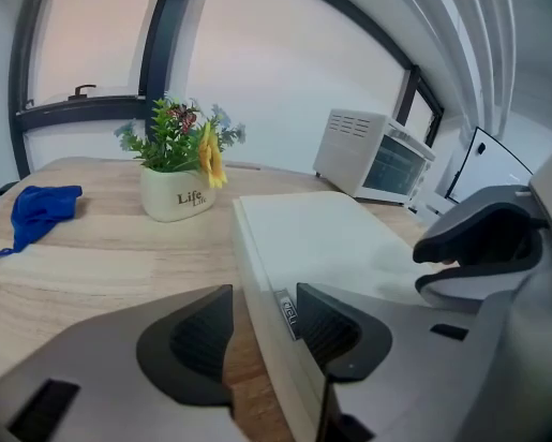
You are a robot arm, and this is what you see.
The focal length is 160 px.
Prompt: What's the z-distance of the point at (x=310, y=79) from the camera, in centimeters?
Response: 68.6

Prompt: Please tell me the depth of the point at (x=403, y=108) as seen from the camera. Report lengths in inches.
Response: 37.3

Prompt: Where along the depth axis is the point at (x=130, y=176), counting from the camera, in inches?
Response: 11.4

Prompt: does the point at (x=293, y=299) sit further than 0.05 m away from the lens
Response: yes

